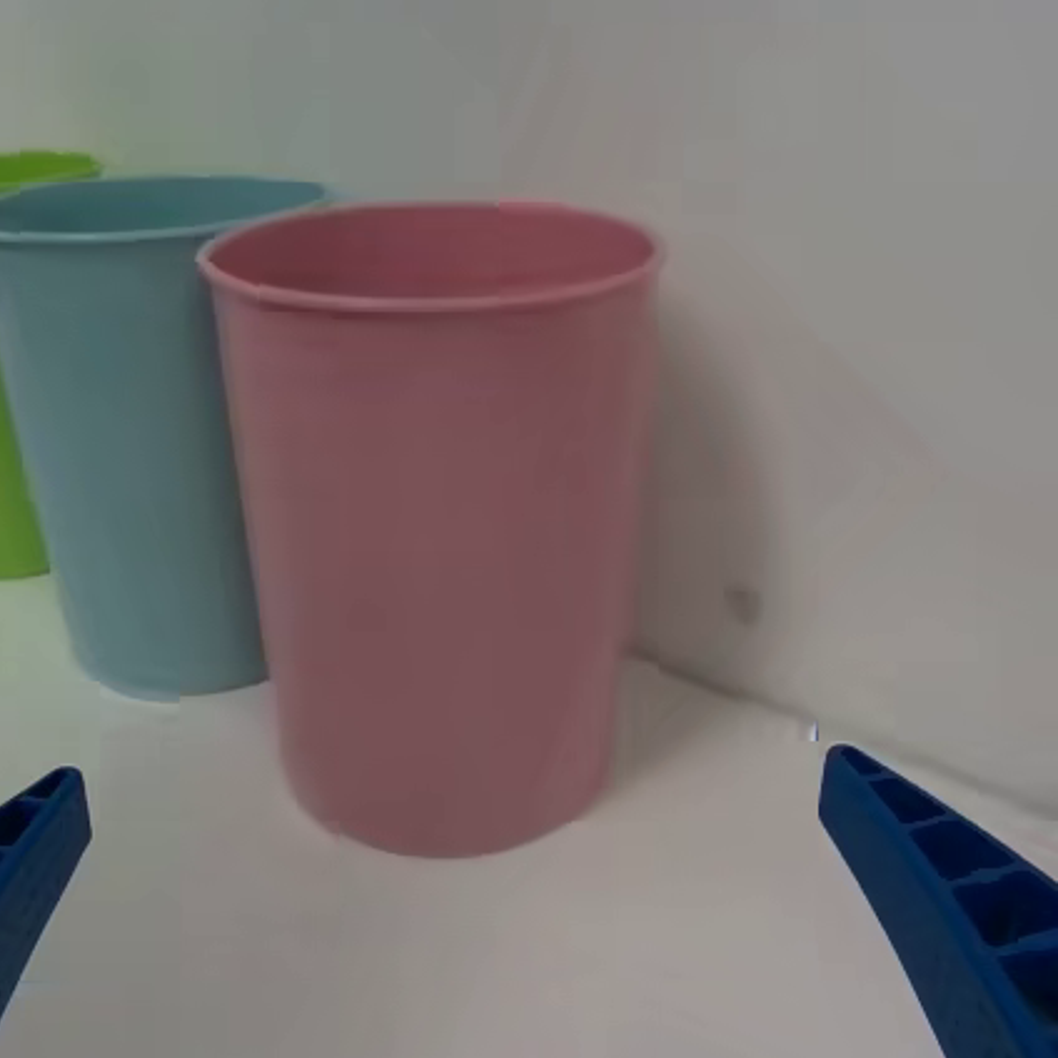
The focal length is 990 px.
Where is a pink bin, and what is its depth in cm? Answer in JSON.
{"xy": [450, 552], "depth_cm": 32.1}
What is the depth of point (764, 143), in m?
0.376
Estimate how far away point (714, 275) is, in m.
0.407
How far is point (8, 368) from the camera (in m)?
0.423
